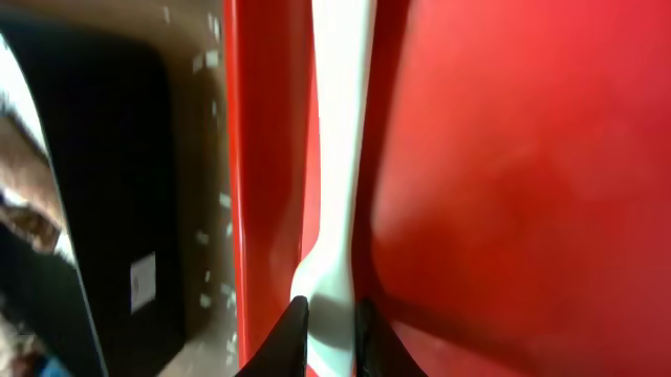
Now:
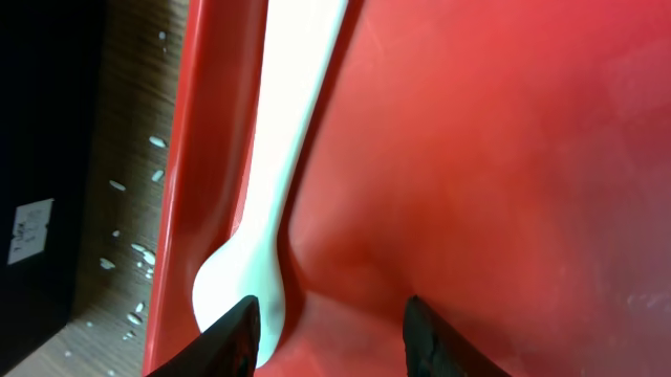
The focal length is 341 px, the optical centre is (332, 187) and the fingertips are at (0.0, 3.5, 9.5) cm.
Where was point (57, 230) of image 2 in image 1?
[163, 277]
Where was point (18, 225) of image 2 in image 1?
[133, 279]
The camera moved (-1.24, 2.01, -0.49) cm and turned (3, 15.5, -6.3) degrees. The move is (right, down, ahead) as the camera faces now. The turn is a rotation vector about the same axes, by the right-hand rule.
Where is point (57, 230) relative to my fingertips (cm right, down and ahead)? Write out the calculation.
In image 1: (163, 277)
Lens distortion: small
Without the rotation = (163, 277) rotated by (-3, -15.5, 6.3) degrees = (9, 288)
Shift in y = 288 - 230 = 58 px
Pixels from centre = 288 - 187 = 101 px
Depth = (focal length * move down - pixels from centre * move ahead) / shift = (341 * 2.01 - 101 * (-0.49)) / 58 = (685.41 - (-49.49)) / 58 = 734.9 / 58 = 12.7 cm
Right of the camera ≈ -10.4 cm
Down from the camera ≈ 1.6 cm
From the fingertips = (right, down, depth) - fingertips = (-10.4, 1.6, 12.7) - (0.0, 3.5, 9.5) = (-10.4, -1.9, 3.2) cm
Is that point where the fingertips would close? no
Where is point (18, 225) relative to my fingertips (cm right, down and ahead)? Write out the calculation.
In image 1: (133, 279)
Lens distortion: small
Without the rotation = (133, 279) rotated by (-3, -15.5, 6.3) degrees = (-37, 289)
Shift in y = 289 - 225 = 64 px
Pixels from centre = 289 - 187 = 102 px
Depth = (focal length * move down - pixels from centre * move ahead) / shift = (341 * 2.01 - 102 * (-0.49)) / 64 = (685.41 - (-49.98)) / 64 = 735.39 / 64 = 11.5 cm
Right of the camera = (x - centre x) * depth / focal length = (18 - 332) * 11.5 / 341 = -10.6 cm
Down from the camera = (y - centre y) * depth / focal length = (225 - 187) * 11.5 / 341 = 1.3 cm
From the fingertips = (right, down, depth) - fingertips = (-10.6, 1.3, 11.5) - (0.0, 3.5, 9.5) = (-10.6, -2.2, 2.0) cm
Is that point where the fingertips would close? no
